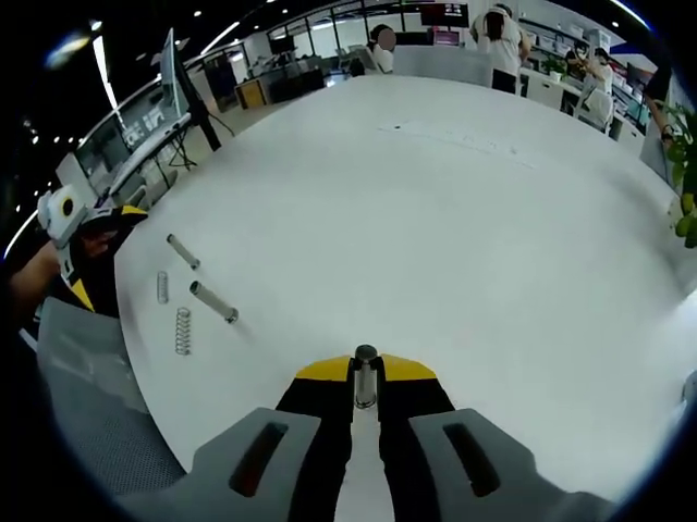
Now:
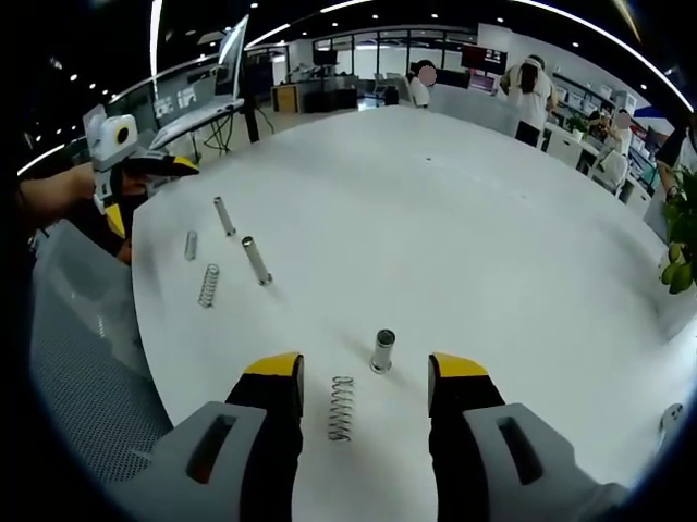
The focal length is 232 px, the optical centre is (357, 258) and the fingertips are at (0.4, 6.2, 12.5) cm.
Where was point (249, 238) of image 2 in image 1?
[197, 283]
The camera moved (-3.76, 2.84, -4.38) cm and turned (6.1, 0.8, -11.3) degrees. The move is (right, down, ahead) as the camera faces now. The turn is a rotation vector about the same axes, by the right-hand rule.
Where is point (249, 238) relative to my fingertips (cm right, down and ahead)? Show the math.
In image 1: (197, 283)
Lens distortion: too large to triangulate
Depth by eye: about 19.7 cm
Right of the camera: about -9.9 cm
Down from the camera: about -1.8 cm
From the fingertips = (right, down, depth) - fingertips = (-9.9, -1.8, 19.7) - (0.4, 6.2, 12.5) = (-10.3, -8.0, 7.2) cm
Would closing now pinch that exact spot? no
